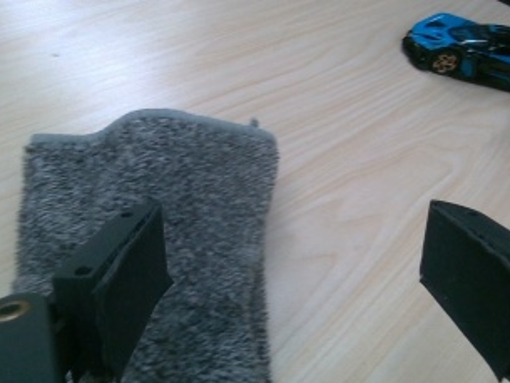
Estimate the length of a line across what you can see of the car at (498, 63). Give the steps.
True size: about 4.9 cm
Edges: (493, 86), (508, 28)
Size in the image = sqrt((508 - 493)^2 + (86 - 28)^2) = 60 px
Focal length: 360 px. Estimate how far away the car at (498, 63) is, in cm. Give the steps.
Distance = focal length * true size / size in the image = 360 * 4.9 / 60 = 29.4 cm
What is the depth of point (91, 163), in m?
0.163
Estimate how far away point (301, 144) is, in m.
0.233
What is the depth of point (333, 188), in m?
0.214
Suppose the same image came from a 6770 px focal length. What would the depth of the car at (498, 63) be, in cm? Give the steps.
Distance = focal length * true size / size in the image = 6770 * 4.9 / 60 = 552.9 cm
